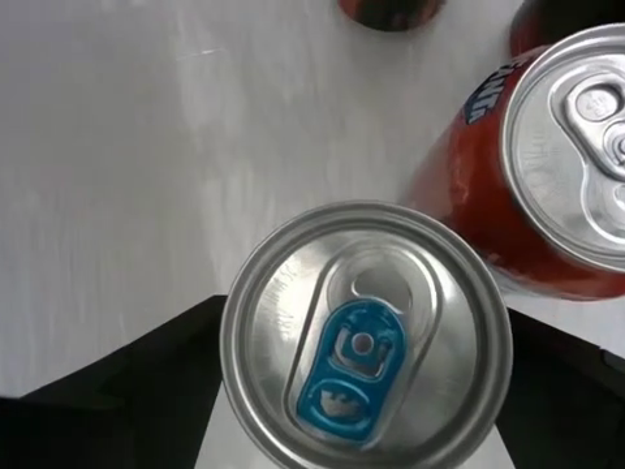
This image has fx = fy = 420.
[request] Quick one: depth of the silver lid at (613, 156)? In cm, please.
[reply] 9
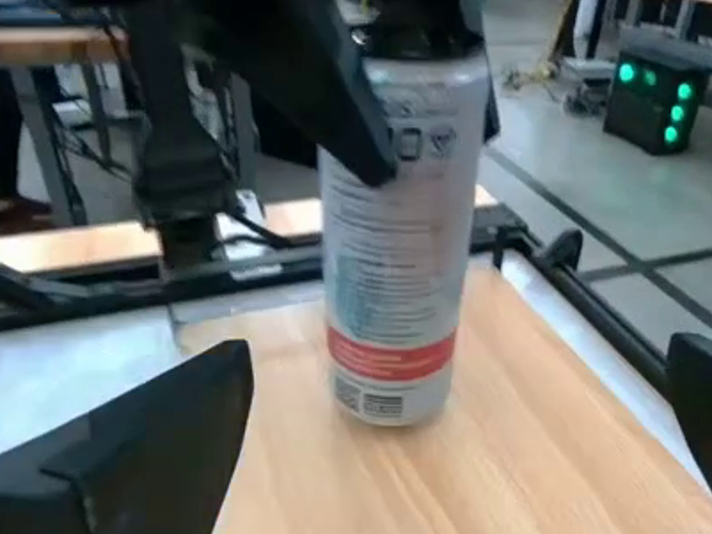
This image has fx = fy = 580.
[request] Quick one: depth of the tall silver can at (402, 224)? In cm, please.
[reply] 20
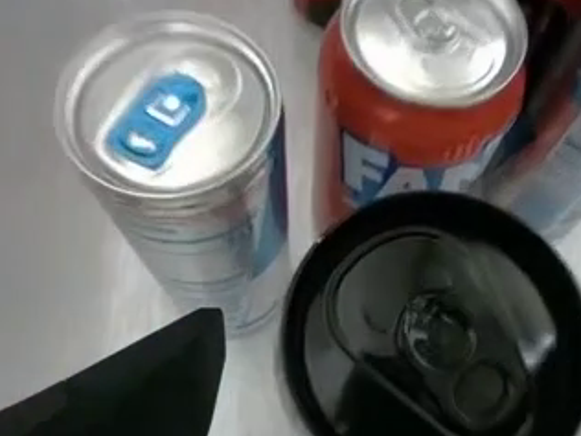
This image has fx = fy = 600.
[request] Quick one: depth of the black can at (432, 343)? In cm, please.
[reply] 10
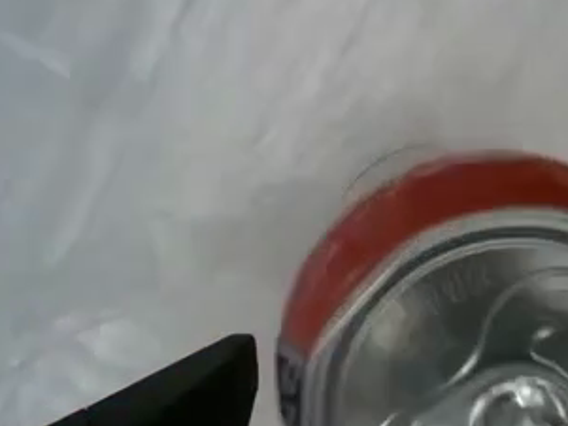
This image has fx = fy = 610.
[request] Quick one: depth of the red can at (506, 408)? In cm, please.
[reply] 6
